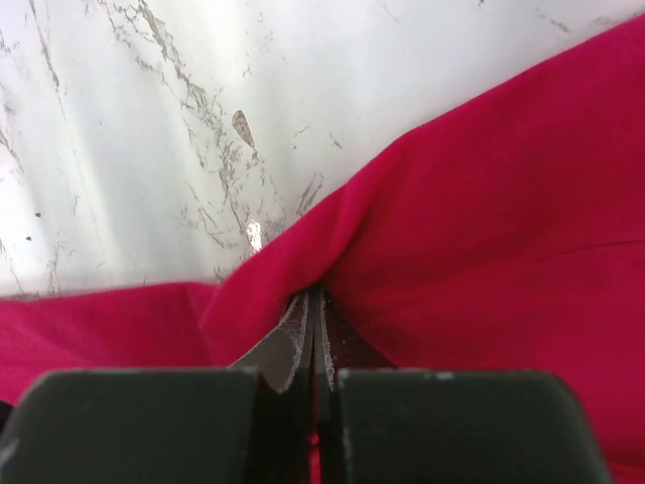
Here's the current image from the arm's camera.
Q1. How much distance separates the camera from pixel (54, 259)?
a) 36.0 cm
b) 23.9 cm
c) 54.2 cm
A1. b)

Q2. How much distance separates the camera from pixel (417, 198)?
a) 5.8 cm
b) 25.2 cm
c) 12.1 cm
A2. c)

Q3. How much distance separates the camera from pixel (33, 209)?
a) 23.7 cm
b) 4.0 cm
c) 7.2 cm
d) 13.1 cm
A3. a)

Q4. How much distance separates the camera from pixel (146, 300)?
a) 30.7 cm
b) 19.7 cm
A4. b)

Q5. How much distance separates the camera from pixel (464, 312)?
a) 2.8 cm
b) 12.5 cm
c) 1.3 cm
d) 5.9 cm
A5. b)

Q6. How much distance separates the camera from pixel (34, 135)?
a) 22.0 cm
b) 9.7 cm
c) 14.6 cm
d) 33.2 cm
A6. a)

